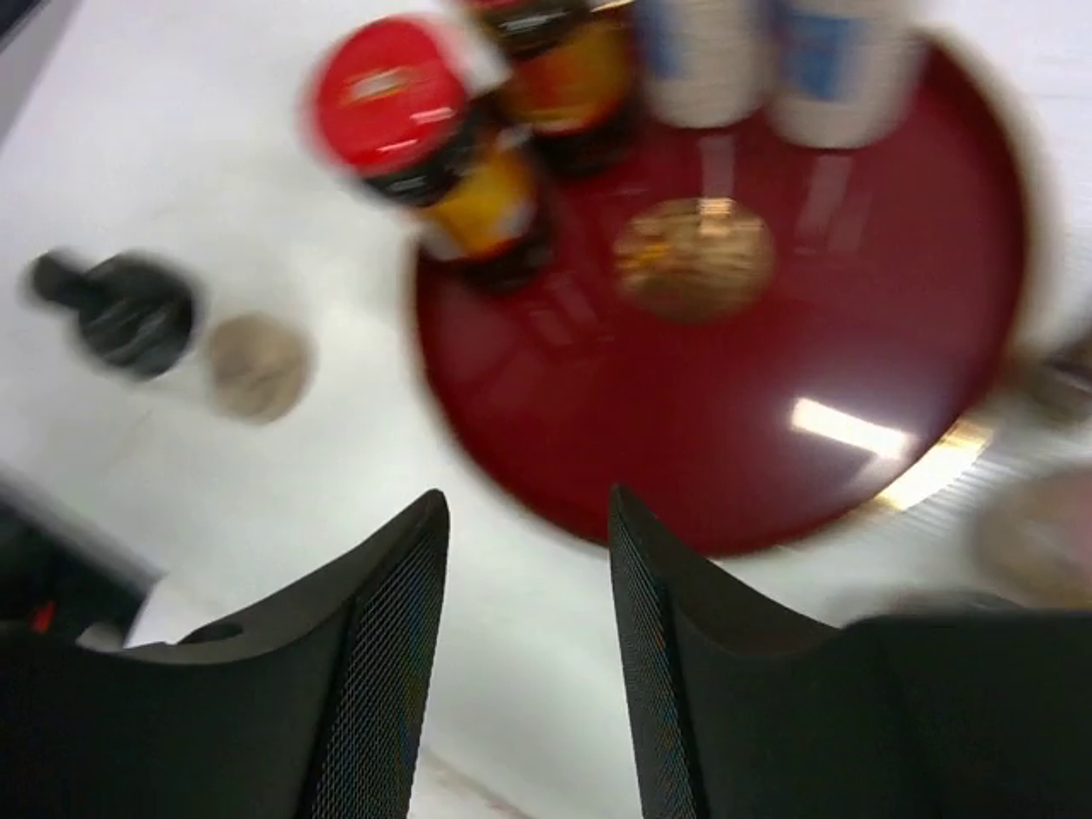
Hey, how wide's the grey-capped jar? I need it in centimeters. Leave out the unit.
5.8
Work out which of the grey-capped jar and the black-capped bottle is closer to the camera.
black-capped bottle
